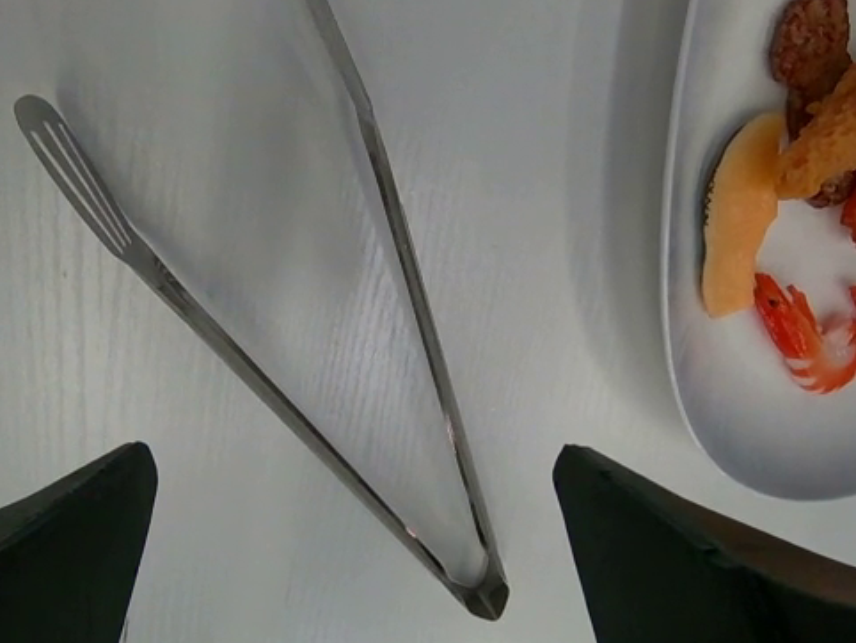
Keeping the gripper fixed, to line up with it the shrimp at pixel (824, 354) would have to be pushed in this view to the left.
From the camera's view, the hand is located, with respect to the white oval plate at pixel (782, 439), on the left.
